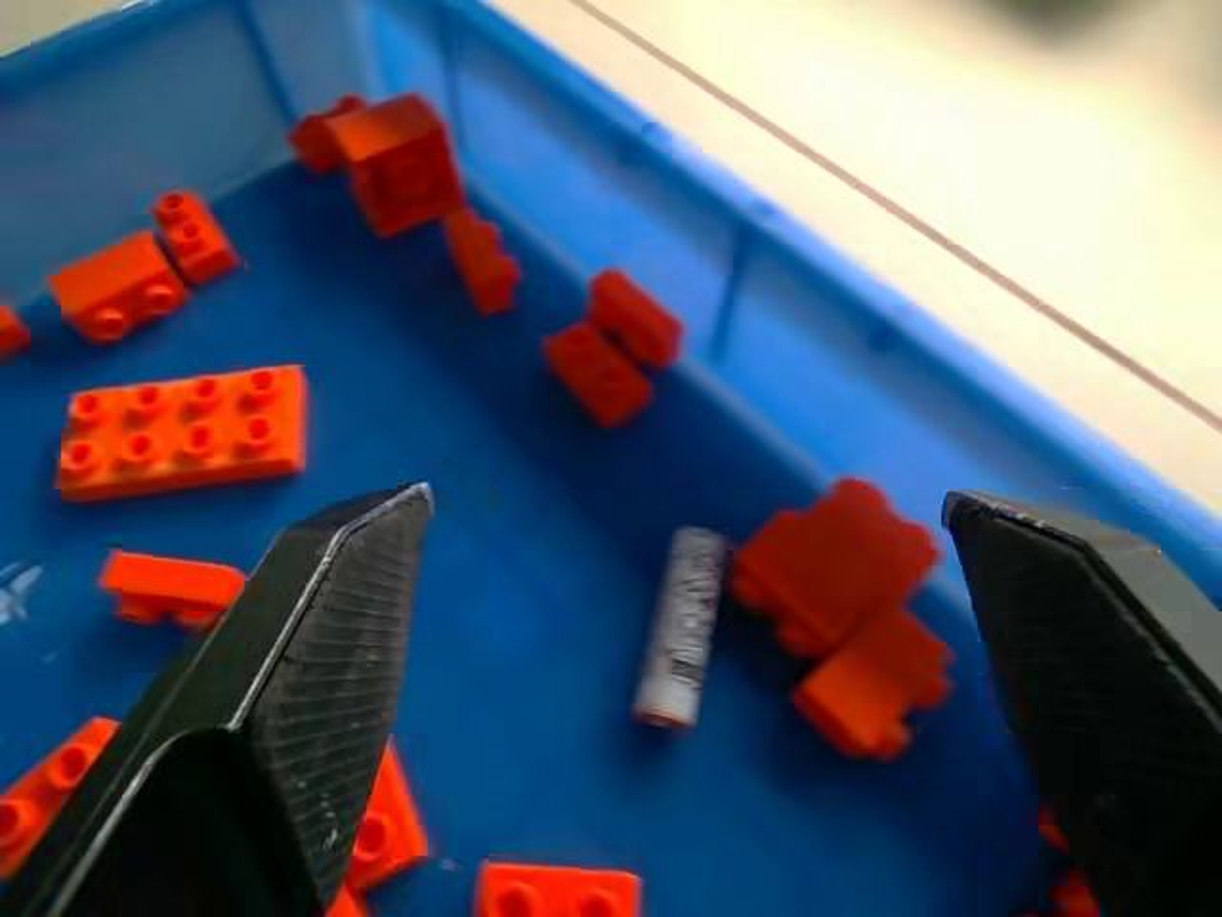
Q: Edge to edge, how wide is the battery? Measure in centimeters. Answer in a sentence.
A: To grasp the battery, the gripper must open about 1.3 cm.
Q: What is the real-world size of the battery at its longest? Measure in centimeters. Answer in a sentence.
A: The physical length of the battery comes to roughly 4.7 cm.
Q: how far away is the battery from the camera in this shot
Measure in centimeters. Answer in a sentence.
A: The battery appears at a camera distance of 17.1 cm.
